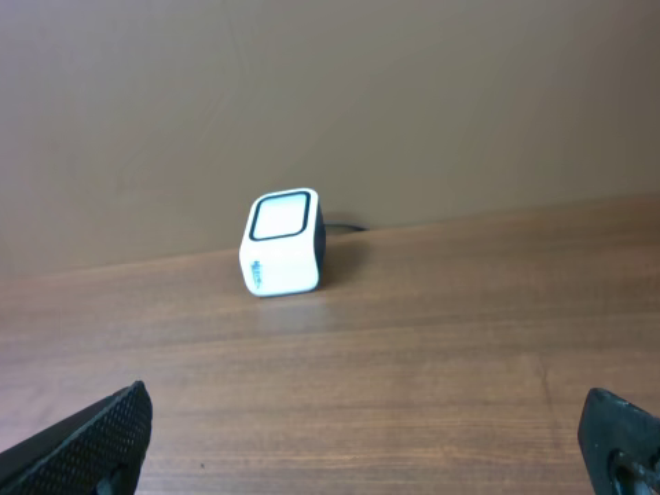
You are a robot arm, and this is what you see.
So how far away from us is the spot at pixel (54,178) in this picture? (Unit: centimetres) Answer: Its depth is about 69.3 centimeters.
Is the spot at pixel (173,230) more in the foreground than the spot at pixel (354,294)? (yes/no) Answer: no
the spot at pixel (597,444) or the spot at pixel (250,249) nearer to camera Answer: The spot at pixel (597,444) is closest.
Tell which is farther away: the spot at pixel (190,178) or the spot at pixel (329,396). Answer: That would be the spot at pixel (190,178).
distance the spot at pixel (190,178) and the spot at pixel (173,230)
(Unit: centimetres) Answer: roughly 9.4 centimeters
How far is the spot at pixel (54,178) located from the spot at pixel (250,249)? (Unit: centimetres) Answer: Somewhere around 38.1 centimeters.
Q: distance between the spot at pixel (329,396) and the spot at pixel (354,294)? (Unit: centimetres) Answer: About 14.9 centimeters apart.
